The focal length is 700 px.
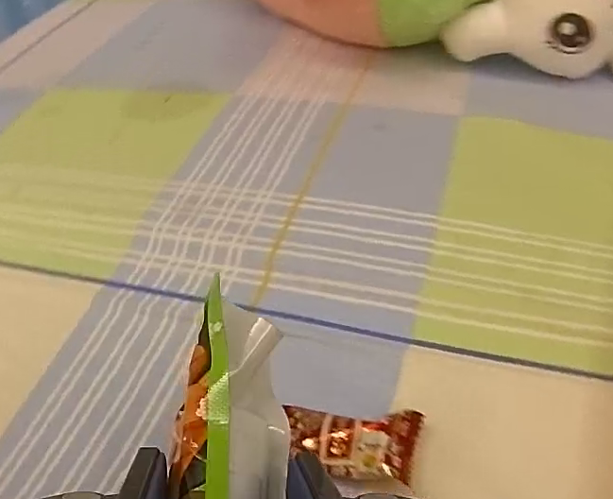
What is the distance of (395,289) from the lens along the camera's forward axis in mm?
307

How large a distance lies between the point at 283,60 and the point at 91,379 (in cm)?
28.7

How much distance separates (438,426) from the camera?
0.253 metres

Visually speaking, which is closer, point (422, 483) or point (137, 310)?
point (422, 483)

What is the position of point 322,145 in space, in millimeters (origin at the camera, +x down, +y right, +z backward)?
(-59, 10, -398)

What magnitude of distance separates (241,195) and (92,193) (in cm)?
8.8

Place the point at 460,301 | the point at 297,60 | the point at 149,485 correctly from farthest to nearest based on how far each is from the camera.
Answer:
1. the point at 297,60
2. the point at 460,301
3. the point at 149,485

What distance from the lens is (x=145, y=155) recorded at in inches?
16.14

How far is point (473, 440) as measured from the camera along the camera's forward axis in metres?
0.247

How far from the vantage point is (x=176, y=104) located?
45.2 centimetres

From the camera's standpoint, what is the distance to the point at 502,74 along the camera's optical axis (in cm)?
44.6

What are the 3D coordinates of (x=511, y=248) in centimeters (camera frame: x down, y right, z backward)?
(-0.1, 9.6, -32.1)

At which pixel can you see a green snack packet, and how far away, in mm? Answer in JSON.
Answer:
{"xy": [220, 496], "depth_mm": 115}

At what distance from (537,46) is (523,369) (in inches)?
9.30

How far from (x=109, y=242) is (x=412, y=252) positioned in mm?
151

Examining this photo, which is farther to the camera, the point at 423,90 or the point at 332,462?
the point at 423,90

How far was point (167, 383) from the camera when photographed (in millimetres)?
280

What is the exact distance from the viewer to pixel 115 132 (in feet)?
1.425
